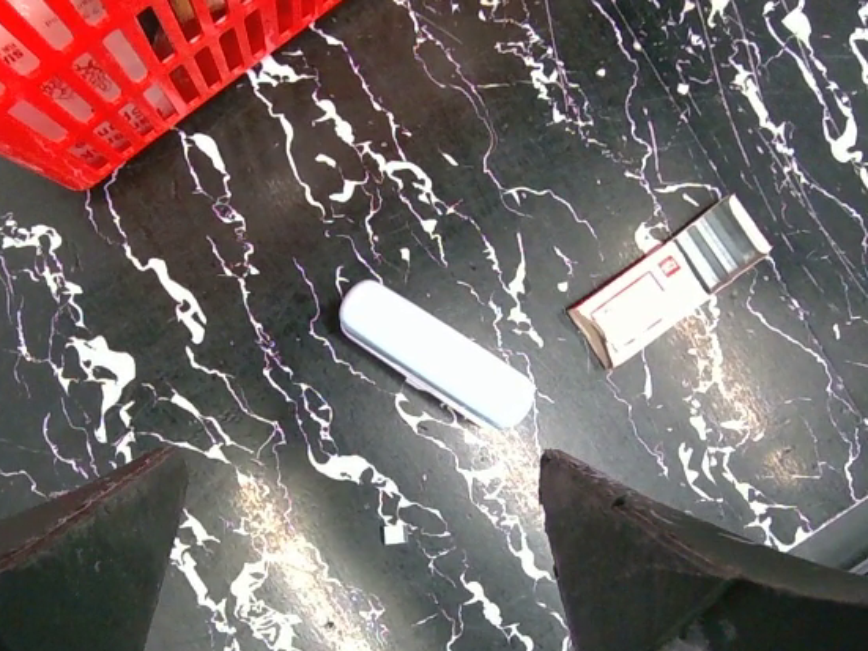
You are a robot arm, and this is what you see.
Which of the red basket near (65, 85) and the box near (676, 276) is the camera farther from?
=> the box
